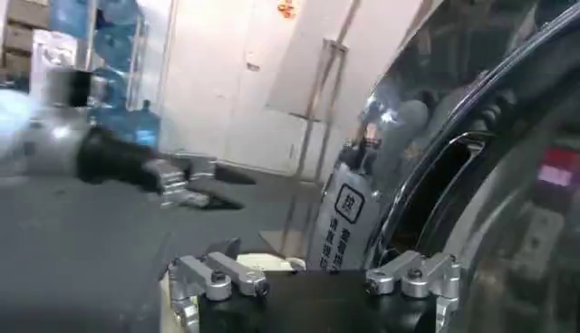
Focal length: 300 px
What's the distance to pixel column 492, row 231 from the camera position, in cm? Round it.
20 centimetres.
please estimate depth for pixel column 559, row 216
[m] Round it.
0.19 metres.
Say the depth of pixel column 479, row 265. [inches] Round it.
8 inches.
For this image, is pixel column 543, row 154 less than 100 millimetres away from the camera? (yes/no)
No.
